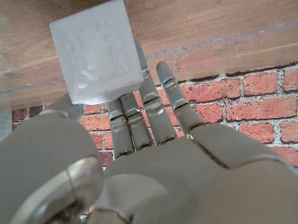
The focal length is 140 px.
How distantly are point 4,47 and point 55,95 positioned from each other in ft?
1.087

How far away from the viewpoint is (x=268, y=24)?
0.202 meters

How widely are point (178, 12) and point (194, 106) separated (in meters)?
0.380

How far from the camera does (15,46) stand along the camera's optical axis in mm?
142

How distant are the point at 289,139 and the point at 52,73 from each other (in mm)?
649

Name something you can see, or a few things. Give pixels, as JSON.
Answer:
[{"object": "small box", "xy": [97, 53]}]

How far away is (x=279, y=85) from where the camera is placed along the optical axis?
1.537 ft

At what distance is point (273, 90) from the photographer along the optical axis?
471mm

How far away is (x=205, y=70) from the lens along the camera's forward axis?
0.400m

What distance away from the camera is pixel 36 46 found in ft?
0.490

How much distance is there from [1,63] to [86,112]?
1.274 ft

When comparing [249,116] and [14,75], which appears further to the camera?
[249,116]

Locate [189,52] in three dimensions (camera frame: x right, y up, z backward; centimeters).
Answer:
(6.8, 9.4, -25.3)

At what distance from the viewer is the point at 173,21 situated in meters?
0.156

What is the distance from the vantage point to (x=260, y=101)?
0.475 m

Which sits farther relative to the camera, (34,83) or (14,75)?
(34,83)

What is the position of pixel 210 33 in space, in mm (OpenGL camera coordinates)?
(80, 95, -199)

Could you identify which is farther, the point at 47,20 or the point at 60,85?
the point at 60,85
